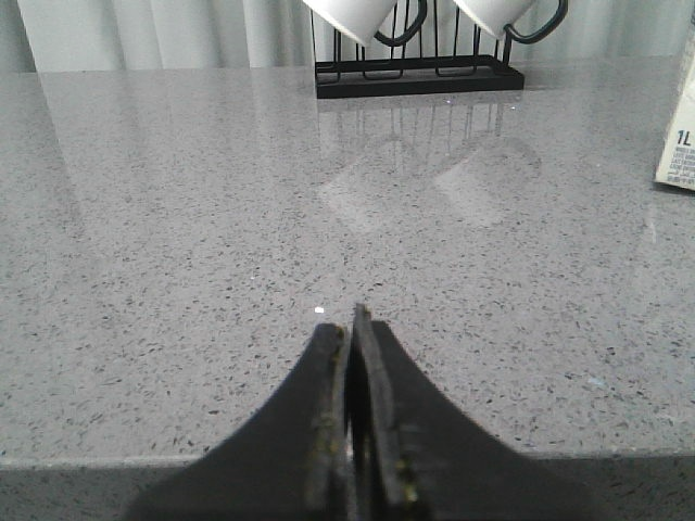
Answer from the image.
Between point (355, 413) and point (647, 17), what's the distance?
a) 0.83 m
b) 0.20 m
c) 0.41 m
a
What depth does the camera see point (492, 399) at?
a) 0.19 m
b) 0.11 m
a
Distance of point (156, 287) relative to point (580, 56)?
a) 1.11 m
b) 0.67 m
b
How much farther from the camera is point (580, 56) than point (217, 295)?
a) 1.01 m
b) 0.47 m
b
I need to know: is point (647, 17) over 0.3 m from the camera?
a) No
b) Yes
b
